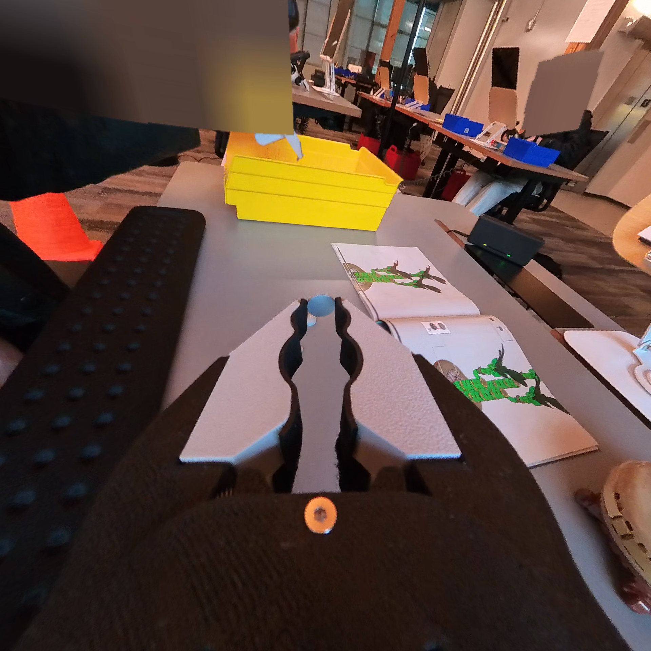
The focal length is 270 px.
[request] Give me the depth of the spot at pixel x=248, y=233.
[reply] ~17.3 inches.
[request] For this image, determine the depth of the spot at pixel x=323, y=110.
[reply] ~58.5 inches.
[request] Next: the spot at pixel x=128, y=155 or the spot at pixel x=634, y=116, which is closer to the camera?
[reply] The spot at pixel x=128, y=155.
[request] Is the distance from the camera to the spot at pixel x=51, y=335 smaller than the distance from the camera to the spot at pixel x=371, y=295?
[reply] Yep.
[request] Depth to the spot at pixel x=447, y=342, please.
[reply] ~12.6 inches.
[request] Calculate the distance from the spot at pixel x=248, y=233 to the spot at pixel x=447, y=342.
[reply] ~13.3 inches.
